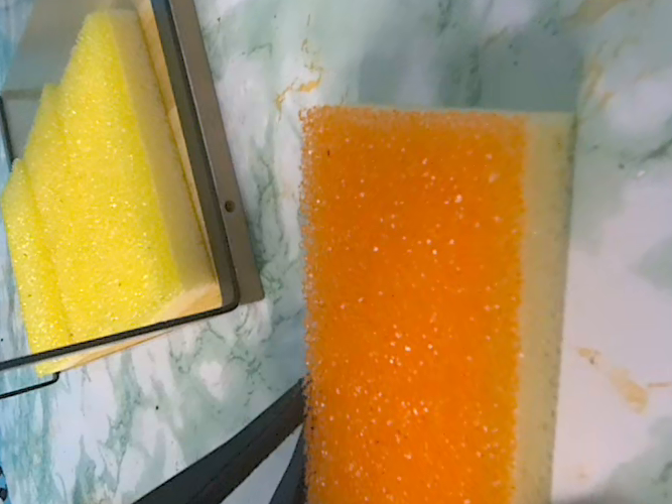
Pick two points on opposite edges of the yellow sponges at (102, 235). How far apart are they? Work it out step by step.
True size ≈ 11.1 cm
Endpoints: (62, 75), (127, 330)
Apparent size = √((127 − 62)² + (330 − 75)²) = 263 px
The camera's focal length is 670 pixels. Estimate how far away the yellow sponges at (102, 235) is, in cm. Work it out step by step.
Depth = focal length × true size ÷ apparent size = 670 × 11.1 ÷ 263 = 28.3 cm
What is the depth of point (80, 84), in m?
0.288
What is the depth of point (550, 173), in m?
0.135
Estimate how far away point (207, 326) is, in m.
0.293
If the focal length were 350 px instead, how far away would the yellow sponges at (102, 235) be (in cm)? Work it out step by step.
Depth = focal length × true size ÷ apparent size = 350 × 11.1 ÷ 263 = 14.8 cm
